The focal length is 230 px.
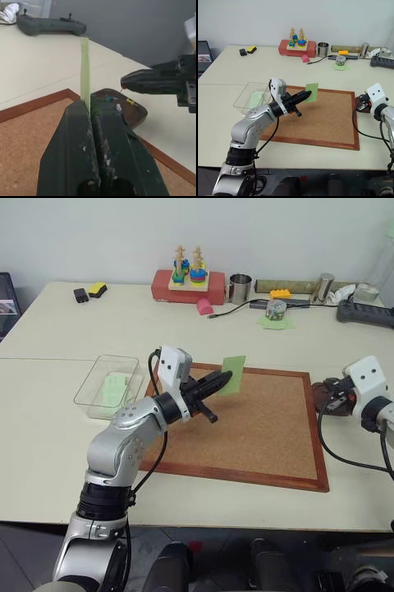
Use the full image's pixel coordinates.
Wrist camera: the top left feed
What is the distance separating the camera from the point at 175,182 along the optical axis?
0.28 meters

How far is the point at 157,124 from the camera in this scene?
38.3 cm

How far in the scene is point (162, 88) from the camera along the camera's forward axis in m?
0.31

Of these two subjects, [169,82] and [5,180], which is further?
[169,82]

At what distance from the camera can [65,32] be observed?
71.1 cm

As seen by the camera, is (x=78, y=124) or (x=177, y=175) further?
(x=177, y=175)

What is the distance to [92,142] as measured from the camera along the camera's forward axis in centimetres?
6.6

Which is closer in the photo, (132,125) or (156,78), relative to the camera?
(156,78)

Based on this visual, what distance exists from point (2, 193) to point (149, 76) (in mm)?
221

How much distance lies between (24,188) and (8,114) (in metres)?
0.11

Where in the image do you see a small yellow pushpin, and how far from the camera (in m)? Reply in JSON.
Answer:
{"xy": [132, 102], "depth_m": 0.400}

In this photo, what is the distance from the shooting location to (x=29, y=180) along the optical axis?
0.701 ft

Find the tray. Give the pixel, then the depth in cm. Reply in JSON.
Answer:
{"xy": [134, 114], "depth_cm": 37.0}

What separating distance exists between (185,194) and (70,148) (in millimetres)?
241

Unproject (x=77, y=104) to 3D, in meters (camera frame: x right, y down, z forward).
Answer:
(-0.008, 0.002, 0.085)

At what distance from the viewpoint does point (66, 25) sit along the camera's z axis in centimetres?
69.5

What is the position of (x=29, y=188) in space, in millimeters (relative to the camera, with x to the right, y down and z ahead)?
(-62, 82, 206)

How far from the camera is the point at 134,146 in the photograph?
6.9cm

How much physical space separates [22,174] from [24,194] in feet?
0.07
